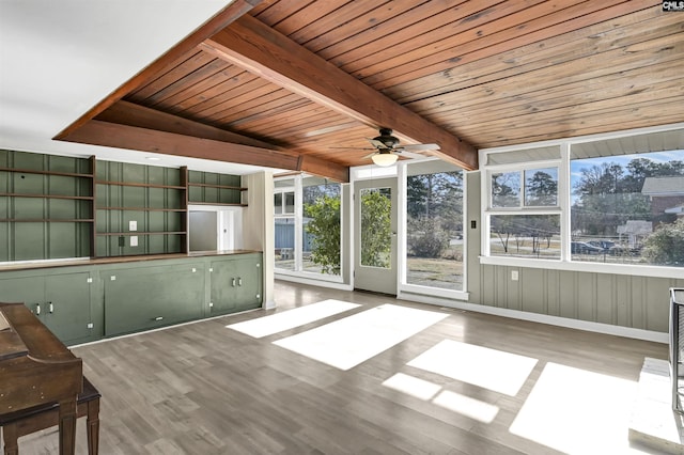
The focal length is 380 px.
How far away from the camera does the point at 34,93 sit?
2430 millimetres

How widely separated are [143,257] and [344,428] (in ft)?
11.7

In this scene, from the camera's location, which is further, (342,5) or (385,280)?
(385,280)

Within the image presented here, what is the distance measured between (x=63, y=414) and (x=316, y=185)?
669cm

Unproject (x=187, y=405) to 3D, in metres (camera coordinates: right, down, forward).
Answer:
(-1.15, 1.33, 2.80)

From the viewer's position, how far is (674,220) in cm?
434

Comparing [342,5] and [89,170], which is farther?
[89,170]

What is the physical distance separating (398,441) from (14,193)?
467 cm

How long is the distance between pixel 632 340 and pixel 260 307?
489cm

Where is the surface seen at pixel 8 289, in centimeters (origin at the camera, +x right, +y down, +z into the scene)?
(-329, 62, 370)

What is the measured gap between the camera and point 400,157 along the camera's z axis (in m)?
6.35

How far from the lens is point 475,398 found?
9.48 ft

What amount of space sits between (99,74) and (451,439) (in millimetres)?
3047

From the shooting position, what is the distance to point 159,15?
157 cm

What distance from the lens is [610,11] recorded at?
2176 mm

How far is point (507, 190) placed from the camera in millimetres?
5555

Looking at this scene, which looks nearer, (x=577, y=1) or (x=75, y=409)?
(x=75, y=409)

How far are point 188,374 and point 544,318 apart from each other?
4502 mm

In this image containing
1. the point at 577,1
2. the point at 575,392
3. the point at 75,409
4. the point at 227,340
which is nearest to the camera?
the point at 75,409

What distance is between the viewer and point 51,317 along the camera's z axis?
156 inches

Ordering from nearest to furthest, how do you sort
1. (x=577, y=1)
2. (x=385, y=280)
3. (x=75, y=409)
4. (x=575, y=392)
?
(x=75, y=409) → (x=577, y=1) → (x=575, y=392) → (x=385, y=280)

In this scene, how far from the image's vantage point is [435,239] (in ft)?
20.7

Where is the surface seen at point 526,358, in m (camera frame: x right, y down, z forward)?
(1.84, 1.31, 3.75)
